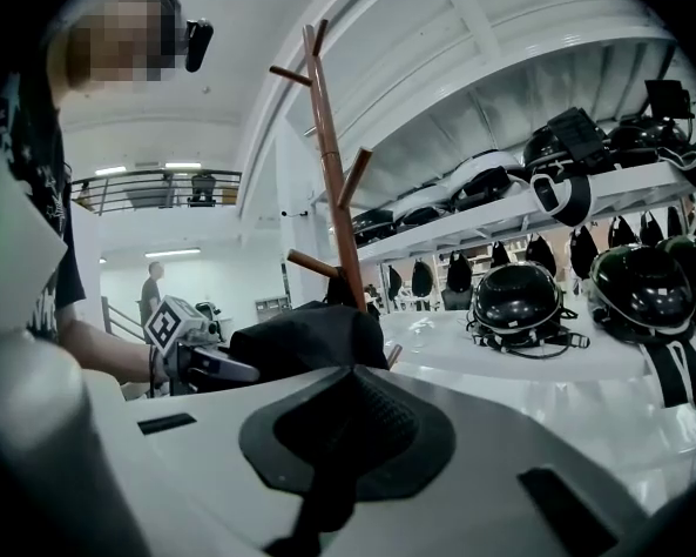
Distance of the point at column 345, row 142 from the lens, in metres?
About 1.770 m.
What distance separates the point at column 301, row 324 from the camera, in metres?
Its depth is about 0.217 m.
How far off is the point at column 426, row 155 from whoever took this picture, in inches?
Approximately 28.3 in.
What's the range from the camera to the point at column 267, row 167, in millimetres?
I'd say 1651 mm.
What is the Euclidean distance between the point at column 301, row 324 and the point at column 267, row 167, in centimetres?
They're about 207.5 cm apart.
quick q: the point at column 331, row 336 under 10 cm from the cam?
no
